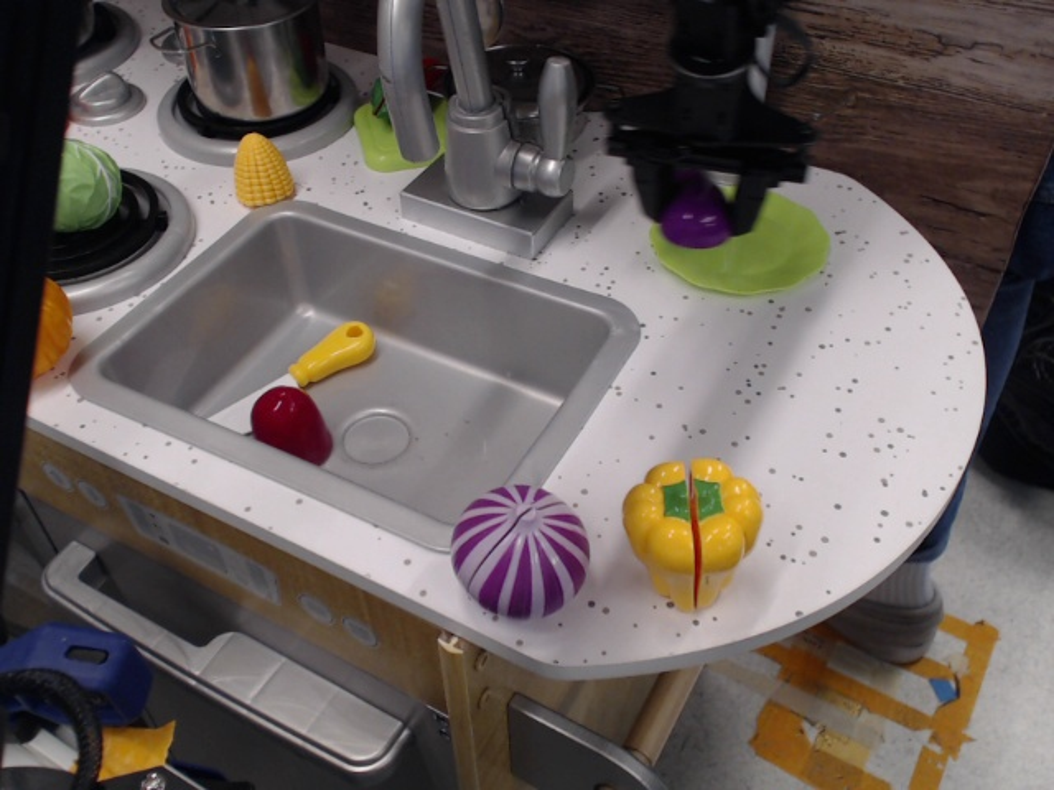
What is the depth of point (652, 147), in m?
0.501
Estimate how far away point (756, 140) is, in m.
0.472
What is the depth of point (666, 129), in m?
0.482
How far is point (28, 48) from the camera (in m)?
0.151
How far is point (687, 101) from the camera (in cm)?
46.1
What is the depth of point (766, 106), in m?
0.482
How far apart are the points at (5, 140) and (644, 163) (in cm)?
38.2
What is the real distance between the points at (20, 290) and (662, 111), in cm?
37.6
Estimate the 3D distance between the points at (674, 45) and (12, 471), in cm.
35.2
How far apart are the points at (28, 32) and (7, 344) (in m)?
0.050
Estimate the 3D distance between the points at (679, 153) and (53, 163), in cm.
38.1
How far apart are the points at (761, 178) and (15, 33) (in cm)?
39.0
